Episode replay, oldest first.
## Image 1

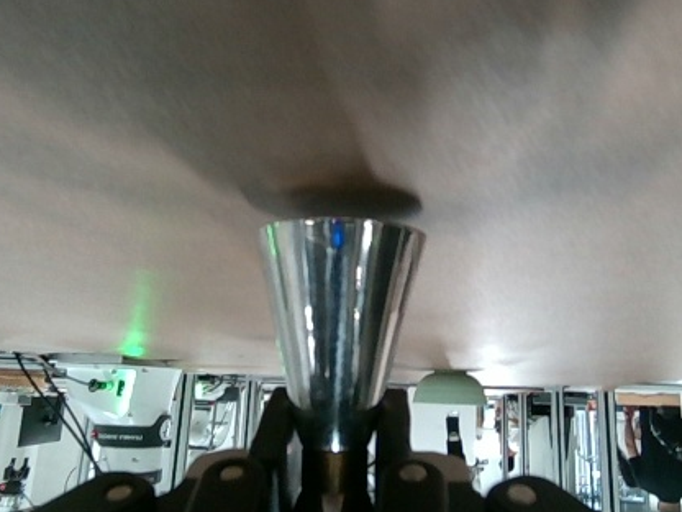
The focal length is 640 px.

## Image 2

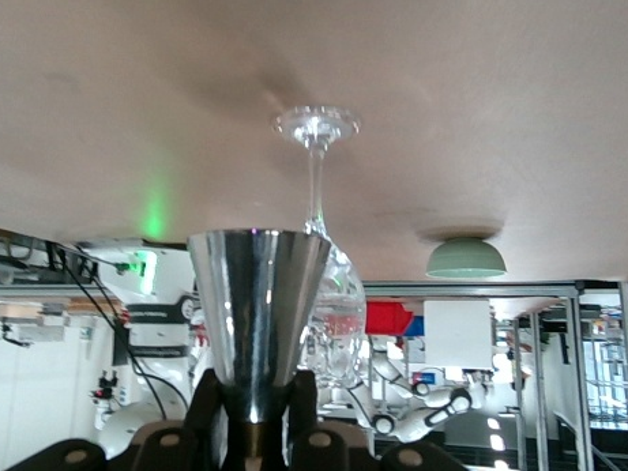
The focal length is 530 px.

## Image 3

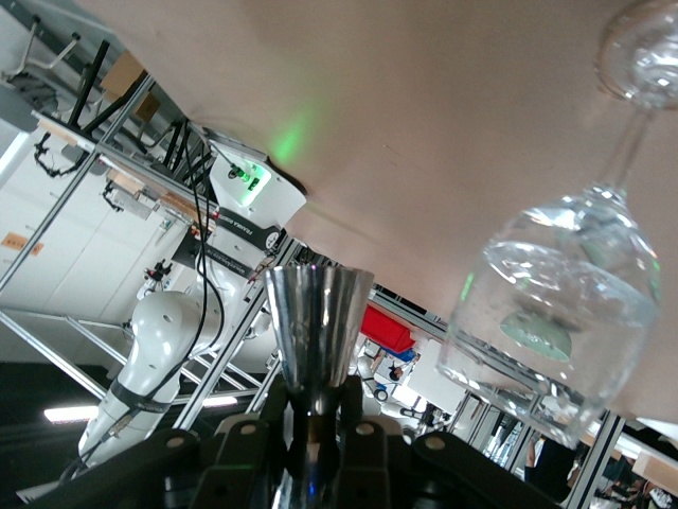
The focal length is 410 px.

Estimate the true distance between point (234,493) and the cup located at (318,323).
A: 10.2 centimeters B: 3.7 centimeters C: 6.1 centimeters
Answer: C
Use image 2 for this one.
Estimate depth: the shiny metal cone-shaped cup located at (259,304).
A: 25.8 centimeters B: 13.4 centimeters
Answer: B
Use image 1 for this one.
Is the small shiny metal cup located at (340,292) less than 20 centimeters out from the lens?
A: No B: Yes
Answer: B
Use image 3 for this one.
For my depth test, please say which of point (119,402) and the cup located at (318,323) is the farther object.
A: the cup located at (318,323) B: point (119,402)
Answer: B
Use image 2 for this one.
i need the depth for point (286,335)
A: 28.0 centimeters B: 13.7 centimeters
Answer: B
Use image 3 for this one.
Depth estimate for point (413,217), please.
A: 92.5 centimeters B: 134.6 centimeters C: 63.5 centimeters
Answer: C
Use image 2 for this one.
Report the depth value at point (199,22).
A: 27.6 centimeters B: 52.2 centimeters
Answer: A
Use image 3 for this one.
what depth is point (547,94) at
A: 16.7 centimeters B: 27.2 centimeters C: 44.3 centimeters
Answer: B
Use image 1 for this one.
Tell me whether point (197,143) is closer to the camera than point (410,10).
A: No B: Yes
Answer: A
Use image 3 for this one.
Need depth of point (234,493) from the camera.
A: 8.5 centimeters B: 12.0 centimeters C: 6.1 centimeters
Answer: A
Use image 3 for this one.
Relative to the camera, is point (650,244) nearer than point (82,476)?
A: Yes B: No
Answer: B
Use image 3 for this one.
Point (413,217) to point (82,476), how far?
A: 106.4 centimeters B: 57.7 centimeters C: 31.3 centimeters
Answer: B
